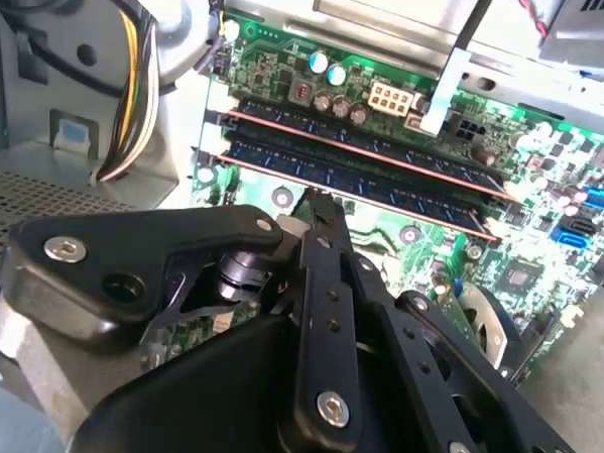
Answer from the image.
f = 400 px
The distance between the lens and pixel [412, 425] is 6.9 cm.
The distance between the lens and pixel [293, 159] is 19.5 cm.
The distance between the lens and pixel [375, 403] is 7.6 cm.
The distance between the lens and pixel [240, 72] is 19.3 cm.
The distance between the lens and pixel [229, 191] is 21.9 cm.
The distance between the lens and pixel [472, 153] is 20.0 cm.
